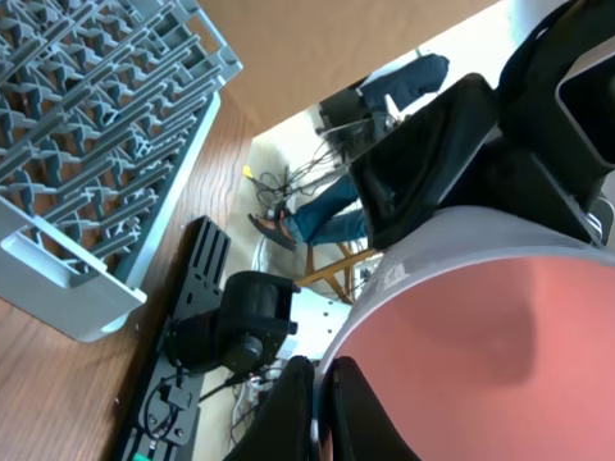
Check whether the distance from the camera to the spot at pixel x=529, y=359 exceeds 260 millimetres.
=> Nope.
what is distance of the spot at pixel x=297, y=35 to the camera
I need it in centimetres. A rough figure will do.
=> About 77 centimetres.
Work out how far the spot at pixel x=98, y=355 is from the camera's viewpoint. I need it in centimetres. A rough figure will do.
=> About 41 centimetres.
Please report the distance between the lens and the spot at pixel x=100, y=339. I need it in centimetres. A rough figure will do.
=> About 42 centimetres.
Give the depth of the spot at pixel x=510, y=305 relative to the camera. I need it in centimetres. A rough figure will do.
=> About 13 centimetres.
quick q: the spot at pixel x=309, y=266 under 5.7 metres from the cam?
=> Yep.
